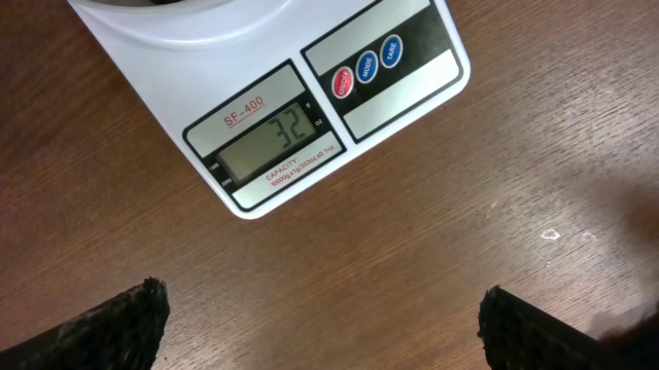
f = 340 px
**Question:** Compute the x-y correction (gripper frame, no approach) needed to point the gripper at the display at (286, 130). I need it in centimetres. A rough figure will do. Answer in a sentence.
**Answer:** In the end effector's frame, pointing the fingers straight at the display at (286, 130) calls for a shift of 2 centimetres left and 2 centimetres up.

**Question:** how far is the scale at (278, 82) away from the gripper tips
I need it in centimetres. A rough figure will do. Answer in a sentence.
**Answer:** The gap from the gripper tips to the scale at (278, 82) is around 11 centimetres.

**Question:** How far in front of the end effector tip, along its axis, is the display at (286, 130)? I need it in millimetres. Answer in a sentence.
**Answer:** The forward distance from the fingertips along the tool axis to the display at (286, 130) is 101 millimetres.

